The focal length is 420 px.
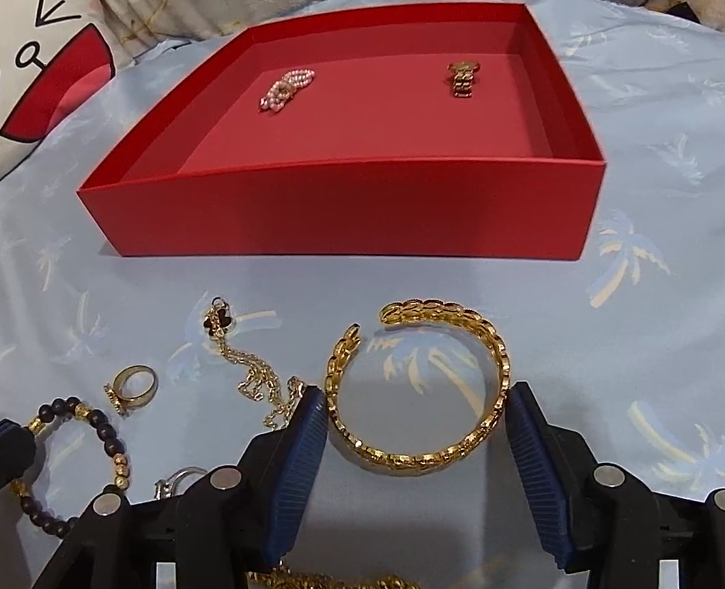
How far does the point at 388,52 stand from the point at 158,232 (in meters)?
0.245

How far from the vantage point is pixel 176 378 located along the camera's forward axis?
0.510 ft

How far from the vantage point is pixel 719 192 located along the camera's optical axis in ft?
0.552

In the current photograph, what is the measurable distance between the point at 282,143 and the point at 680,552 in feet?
0.887

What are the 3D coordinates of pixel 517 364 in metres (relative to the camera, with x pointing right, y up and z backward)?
(0.052, -0.024, -0.135)

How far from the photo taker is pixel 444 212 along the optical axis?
0.151 meters

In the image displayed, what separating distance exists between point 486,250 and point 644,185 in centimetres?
10.5

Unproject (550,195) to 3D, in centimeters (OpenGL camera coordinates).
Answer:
(6.5, 3.5, -13.5)

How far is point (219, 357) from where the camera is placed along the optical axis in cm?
15.8

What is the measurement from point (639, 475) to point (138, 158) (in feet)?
0.933

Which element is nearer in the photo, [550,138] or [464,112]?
[550,138]

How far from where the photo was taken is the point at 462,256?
0.555 feet

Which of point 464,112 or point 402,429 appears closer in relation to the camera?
point 402,429

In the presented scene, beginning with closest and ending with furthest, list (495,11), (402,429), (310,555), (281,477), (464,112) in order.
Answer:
(281,477) < (310,555) < (402,429) < (464,112) < (495,11)

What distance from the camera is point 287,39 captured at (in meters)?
0.320

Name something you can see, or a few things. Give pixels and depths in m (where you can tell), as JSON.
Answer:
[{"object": "dark bead bracelet", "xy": [105, 434]}, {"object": "red open box", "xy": [347, 209], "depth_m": 0.158}, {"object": "clover", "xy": [252, 366], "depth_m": 0.154}, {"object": "gold cuff bangle", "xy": [484, 338]}]

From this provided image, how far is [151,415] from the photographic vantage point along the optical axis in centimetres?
14.6

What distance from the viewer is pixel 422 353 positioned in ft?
0.475
